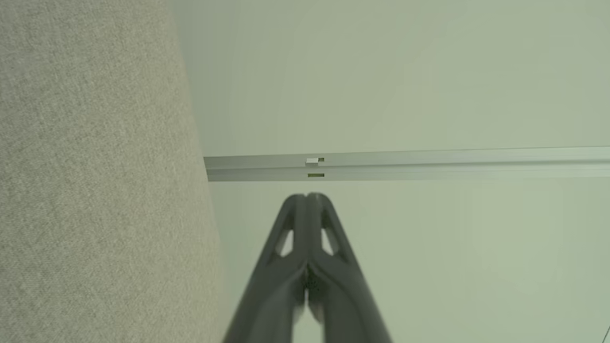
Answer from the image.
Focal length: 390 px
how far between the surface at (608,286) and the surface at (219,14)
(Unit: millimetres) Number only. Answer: 1039
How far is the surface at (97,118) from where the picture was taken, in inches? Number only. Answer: 9.4
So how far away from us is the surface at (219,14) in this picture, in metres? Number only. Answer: 0.675
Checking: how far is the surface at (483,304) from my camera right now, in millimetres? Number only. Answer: 950
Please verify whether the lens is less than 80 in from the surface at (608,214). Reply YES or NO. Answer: YES.
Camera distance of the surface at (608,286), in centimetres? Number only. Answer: 90.1
